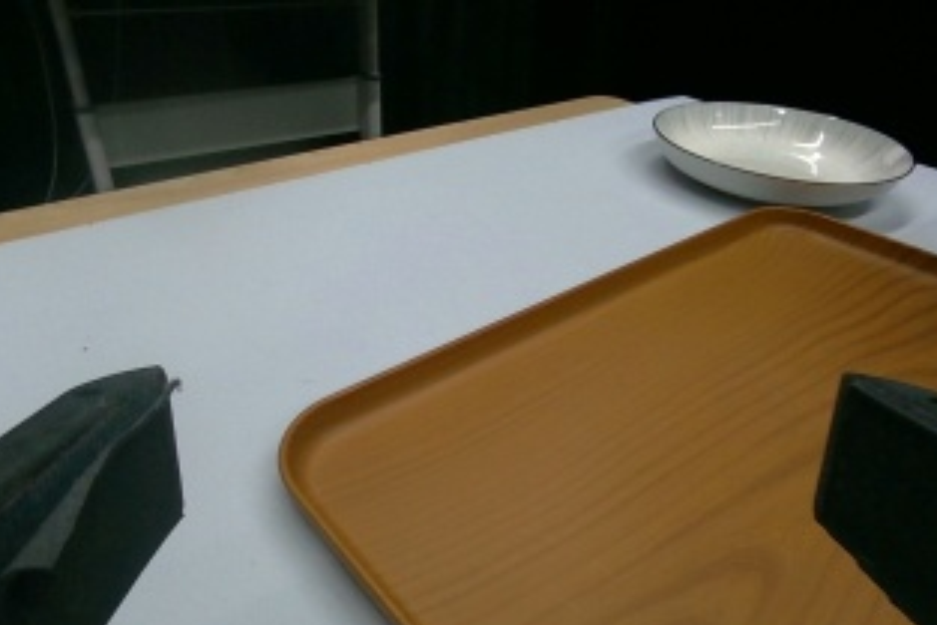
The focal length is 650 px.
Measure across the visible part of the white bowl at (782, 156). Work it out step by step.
Physical size: about 16.8 cm
Opposite edges: (663, 143), (911, 168)
Size in pixels = sqrt((911 - 663)^2 + (168 - 143)^2) = 249 px
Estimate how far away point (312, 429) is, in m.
0.244
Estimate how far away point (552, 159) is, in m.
0.514
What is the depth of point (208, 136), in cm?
166.1
